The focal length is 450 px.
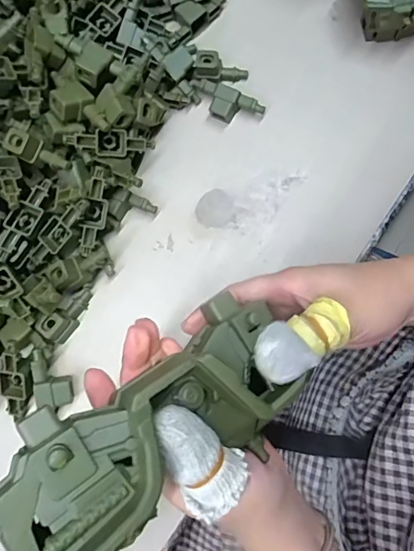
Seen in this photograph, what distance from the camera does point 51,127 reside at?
13.61 inches

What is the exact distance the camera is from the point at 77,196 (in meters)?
0.329

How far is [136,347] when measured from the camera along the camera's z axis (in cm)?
26.1

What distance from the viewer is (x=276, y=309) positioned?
0.284m

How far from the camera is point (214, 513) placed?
0.744 feet

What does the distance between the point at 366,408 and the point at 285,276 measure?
0.782ft

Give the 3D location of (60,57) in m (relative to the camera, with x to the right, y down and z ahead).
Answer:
(-0.110, -0.168, 0.348)

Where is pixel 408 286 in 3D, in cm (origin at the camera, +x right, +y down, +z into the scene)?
(12.5, 0.6, 26.4)

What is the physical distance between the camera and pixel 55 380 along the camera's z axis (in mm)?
350

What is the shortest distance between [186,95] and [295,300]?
0.223 metres

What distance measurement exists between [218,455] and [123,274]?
188 millimetres

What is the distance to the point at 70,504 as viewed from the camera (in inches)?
7.68

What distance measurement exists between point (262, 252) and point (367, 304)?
0.125 meters

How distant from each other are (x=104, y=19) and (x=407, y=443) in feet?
1.381

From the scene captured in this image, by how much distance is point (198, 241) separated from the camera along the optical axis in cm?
37.4

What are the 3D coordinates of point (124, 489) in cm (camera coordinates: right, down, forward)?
(-3.5, 9.5, 20.3)

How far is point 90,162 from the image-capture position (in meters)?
0.352
